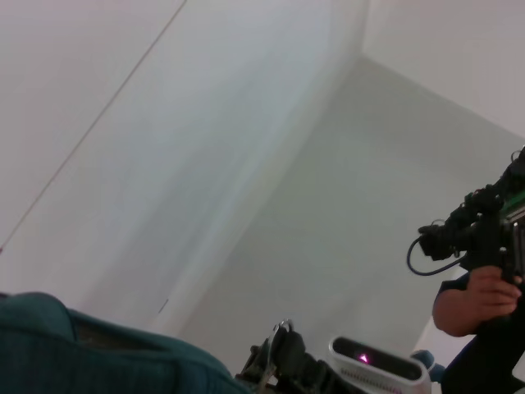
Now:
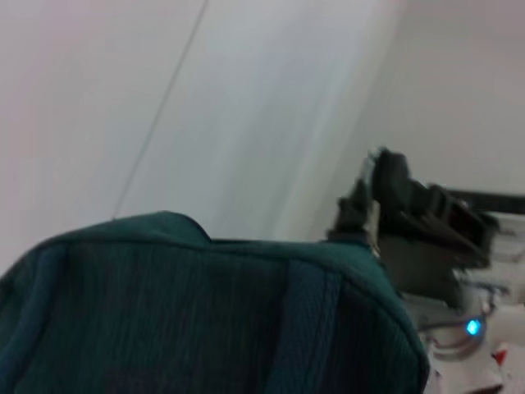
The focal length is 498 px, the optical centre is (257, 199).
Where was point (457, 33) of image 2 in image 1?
[374, 128]
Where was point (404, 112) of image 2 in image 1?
[317, 189]
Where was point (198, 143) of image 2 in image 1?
[108, 187]
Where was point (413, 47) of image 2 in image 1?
[335, 131]
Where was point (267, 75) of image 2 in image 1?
[191, 134]
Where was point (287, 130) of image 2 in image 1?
[203, 187]
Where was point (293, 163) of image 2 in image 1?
[203, 219]
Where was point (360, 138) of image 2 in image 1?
[273, 204]
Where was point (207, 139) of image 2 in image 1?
[119, 185]
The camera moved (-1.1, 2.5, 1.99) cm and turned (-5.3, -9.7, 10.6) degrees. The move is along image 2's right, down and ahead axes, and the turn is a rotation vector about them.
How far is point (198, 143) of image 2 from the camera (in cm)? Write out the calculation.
Match in image 1: (108, 187)
Lens distortion: small
Without the rotation = (108, 187) rotated by (5.3, 9.7, -10.6) degrees = (192, 161)
Disparity in y = 161 - 143 = 18 px
Pixels from centre = 161 - 199 = -38 px
Depth = (focal length * move down - pixels from centre * move ahead) / disparity = (498 * 2.5 - (-38) * 1.99) / 18 = (1245 - (-75.62)) / 18 = 1320.62 / 18 = 73.4 cm
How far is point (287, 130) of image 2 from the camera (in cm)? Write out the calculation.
Match in image 1: (203, 187)
Lens distortion: small
Without the rotation = (203, 187) rotated by (5.3, 9.7, -10.6) degrees = (282, 143)
Disparity in y = 143 - 130 = 13 px
Pixels from centre = 143 - 199 = -56 px
Depth = (focal length * move down - pixels from centre * move ahead) / disparity = (498 * 2.5 - (-56) * 1.99) / 13 = (1245 - (-111.44)) / 13 = 1356.44 / 13 = 104.3 cm
